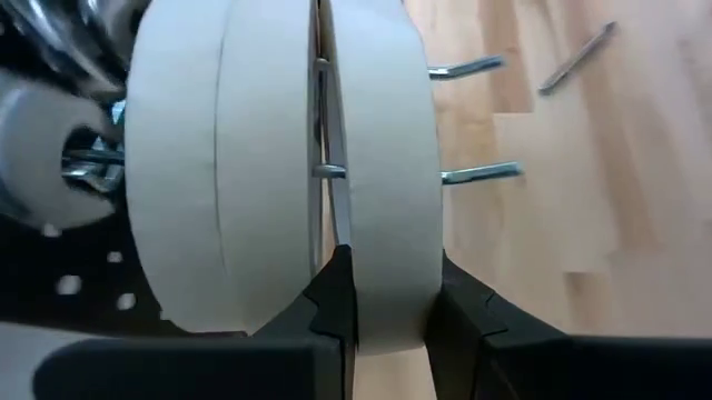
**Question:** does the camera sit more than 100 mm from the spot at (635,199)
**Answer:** Yes.

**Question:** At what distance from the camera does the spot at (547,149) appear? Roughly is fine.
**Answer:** About 368 mm.

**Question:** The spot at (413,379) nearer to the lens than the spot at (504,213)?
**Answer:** Yes.

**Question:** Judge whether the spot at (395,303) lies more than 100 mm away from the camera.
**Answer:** No.

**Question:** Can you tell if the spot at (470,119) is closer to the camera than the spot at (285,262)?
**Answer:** No.

